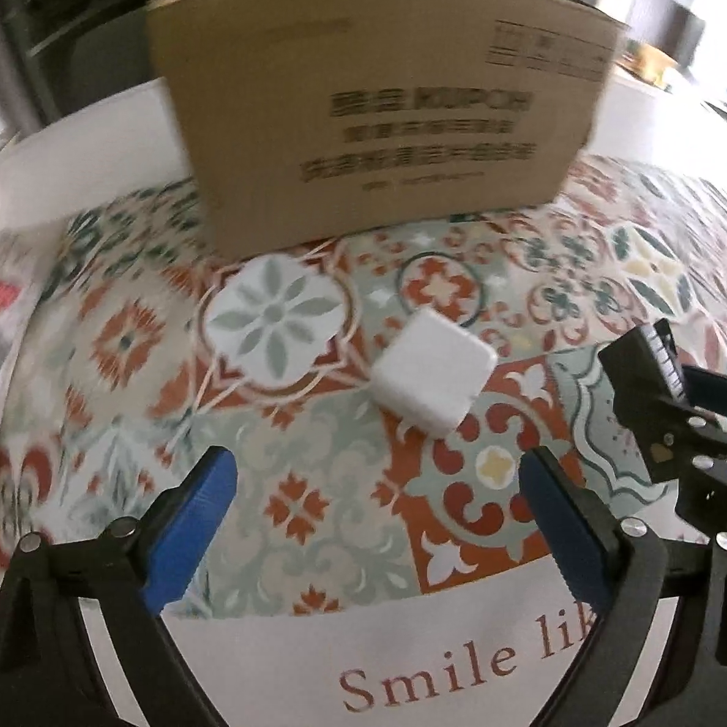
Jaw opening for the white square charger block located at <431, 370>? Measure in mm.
Best guess: 43 mm.

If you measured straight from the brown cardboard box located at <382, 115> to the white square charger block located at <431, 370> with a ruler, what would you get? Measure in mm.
Around 115 mm, point to point.

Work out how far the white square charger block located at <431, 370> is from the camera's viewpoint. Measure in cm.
Roughly 15.4 cm from the viewpoint.

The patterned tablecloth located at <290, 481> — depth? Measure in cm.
It's 15.8 cm away.

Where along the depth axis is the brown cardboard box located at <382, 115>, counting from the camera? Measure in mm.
145 mm or so.

